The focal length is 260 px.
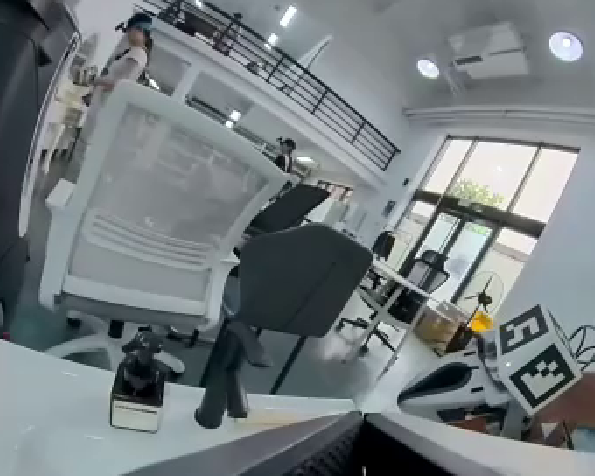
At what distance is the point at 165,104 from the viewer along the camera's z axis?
48.4 centimetres

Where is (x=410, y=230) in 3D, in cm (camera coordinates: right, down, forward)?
(239.2, -22.2, 533.7)

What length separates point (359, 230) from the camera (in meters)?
6.080

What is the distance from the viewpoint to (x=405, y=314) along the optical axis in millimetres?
1870

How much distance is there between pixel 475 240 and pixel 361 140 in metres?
3.410

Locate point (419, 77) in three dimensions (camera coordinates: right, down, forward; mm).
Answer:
(2574, -3796, 5329)

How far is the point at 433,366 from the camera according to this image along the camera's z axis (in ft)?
0.877

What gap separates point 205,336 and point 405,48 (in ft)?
20.713

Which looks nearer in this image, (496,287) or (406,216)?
(496,287)

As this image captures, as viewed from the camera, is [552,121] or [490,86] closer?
[552,121]

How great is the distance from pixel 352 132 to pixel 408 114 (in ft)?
5.148

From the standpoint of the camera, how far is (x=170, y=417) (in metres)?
0.333

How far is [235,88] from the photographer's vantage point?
4.787m

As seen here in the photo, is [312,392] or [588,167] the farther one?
[588,167]

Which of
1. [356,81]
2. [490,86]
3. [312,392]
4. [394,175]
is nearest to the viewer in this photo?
[312,392]

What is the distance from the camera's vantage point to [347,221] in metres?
6.281

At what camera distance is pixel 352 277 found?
33.78 inches

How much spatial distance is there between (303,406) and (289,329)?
0.408 m

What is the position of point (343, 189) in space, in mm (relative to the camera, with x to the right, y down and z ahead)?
(1167, -1265, 6809)

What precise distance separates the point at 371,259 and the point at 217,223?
1.603 feet

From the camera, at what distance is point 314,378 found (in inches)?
57.49

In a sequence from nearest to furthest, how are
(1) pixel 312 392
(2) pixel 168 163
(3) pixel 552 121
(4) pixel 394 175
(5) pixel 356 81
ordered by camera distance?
(2) pixel 168 163 < (1) pixel 312 392 < (3) pixel 552 121 < (5) pixel 356 81 < (4) pixel 394 175

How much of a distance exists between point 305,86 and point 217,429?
604.3cm
